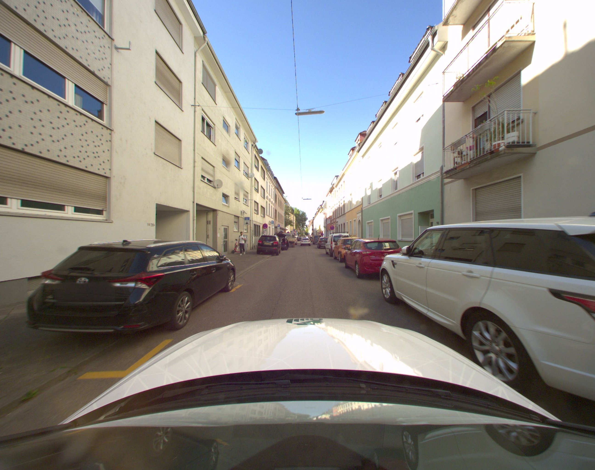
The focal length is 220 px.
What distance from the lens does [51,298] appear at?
2949 millimetres

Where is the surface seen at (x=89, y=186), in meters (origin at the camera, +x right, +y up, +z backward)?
(-6.01, 1.32, -6.30)

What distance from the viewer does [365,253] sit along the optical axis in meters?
7.98

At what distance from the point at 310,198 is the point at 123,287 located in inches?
1334

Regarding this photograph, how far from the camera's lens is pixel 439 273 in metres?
3.14

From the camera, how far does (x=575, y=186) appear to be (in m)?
4.96

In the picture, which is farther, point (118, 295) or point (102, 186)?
point (102, 186)

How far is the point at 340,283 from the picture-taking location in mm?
7114

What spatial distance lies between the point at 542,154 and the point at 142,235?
12434 millimetres

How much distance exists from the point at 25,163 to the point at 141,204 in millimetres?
3326

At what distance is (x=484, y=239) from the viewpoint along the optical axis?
256cm

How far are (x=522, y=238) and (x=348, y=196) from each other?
2913 cm

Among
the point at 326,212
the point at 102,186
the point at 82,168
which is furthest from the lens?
the point at 326,212

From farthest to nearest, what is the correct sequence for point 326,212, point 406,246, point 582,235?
point 326,212
point 406,246
point 582,235

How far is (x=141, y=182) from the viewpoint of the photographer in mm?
8163

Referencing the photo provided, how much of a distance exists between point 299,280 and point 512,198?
22.6 ft

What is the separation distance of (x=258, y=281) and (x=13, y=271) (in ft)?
17.9

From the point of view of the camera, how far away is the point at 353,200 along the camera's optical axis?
27310mm

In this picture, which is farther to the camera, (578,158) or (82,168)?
(82,168)

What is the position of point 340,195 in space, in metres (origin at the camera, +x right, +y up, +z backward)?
(6.42, 6.27, -37.33)

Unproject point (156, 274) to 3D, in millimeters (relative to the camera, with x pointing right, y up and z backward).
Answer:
(-2167, -599, -3331)

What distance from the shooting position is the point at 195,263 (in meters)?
4.35

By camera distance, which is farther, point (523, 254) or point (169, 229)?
point (169, 229)
